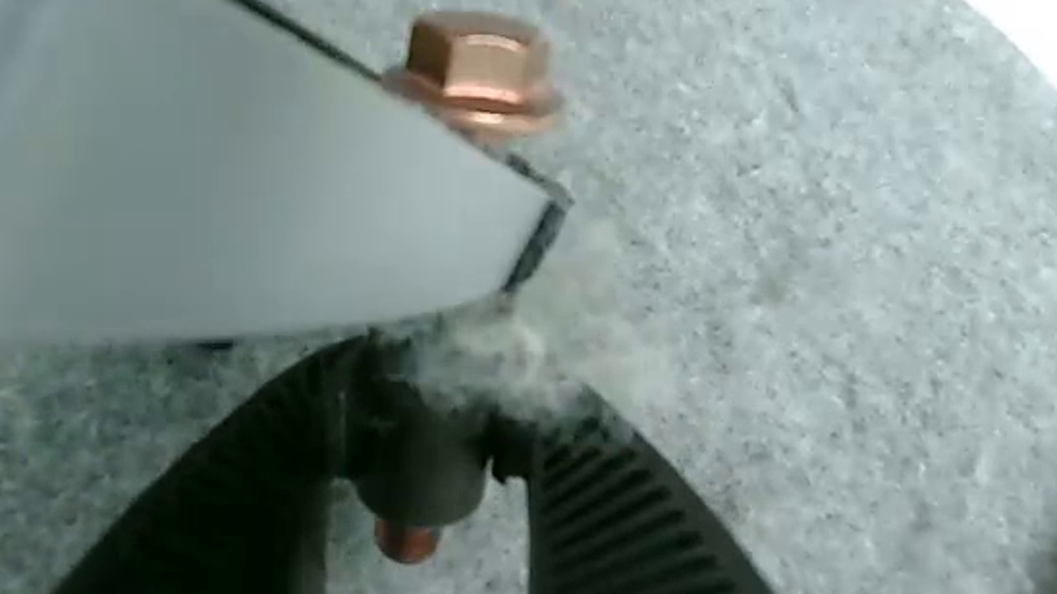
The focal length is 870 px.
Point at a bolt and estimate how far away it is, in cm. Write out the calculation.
Position in the image: (473, 70)
Edges: (411, 33), (557, 111)
Span in pixels = √((557 − 411)² + (111 − 33)²) = 166 px
Actual span ≈ 1.7 cm
Distance from the camera = focal length × actual span ÷ span in pixels = 870 × 1.7 ÷ 166 = 8.9 cm
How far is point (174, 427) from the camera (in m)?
0.169
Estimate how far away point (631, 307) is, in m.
0.231
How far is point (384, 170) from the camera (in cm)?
7.4
